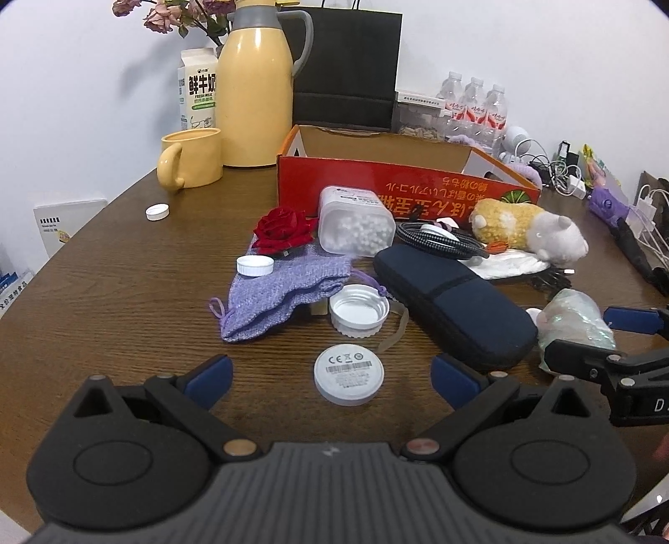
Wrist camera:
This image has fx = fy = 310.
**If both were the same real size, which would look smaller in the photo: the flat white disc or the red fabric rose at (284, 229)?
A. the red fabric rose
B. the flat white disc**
A.

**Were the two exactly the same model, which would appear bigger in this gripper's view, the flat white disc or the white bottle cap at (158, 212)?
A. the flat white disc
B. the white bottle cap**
A.

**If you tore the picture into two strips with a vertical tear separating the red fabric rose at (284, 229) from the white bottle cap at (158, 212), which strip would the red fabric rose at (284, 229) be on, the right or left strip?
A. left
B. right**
B.

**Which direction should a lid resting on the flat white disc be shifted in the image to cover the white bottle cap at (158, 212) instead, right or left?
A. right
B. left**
B.

